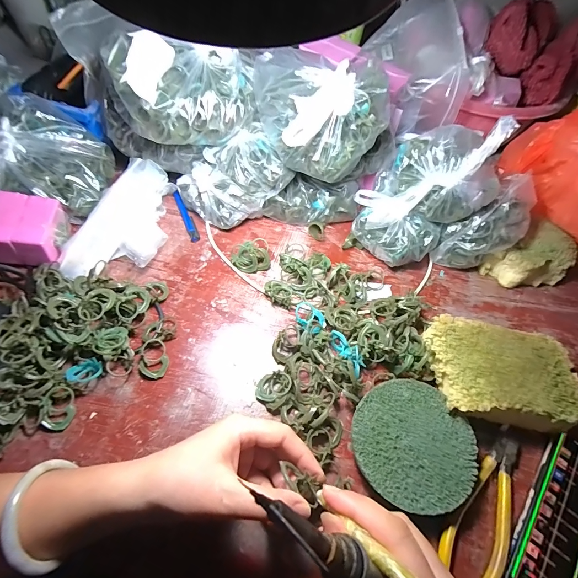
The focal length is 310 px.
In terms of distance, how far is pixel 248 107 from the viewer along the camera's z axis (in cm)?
37.4

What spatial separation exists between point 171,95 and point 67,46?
0.144 metres

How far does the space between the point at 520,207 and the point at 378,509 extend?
0.372 meters

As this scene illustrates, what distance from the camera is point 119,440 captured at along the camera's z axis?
0.268m

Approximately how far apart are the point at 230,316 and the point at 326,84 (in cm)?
26.3

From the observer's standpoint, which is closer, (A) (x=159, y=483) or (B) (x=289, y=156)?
(A) (x=159, y=483)

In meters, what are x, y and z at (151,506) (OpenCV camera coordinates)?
(-0.091, 0.143, 0.189)

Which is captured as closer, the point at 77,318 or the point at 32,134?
the point at 77,318

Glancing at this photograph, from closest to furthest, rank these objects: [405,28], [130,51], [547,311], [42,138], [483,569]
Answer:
1. [483,569]
2. [130,51]
3. [42,138]
4. [547,311]
5. [405,28]

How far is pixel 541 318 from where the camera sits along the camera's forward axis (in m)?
0.405

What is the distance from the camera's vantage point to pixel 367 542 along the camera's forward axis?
0.168 m

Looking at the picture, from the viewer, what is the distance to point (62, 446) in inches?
10.16

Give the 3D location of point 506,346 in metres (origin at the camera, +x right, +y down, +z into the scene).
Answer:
(0.215, 0.059, 0.323)

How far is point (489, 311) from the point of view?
401mm

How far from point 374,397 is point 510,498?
0.149 m

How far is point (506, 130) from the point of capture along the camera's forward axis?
1.068 ft

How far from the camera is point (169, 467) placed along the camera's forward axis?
0.665 ft

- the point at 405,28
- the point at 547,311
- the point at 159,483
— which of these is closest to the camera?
the point at 159,483

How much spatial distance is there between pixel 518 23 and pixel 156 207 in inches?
20.69

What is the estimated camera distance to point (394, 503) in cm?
25.4

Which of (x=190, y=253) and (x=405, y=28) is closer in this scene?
(x=190, y=253)

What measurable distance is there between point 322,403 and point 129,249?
27.1 cm

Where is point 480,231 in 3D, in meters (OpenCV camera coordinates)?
(0.224, -0.065, 0.387)
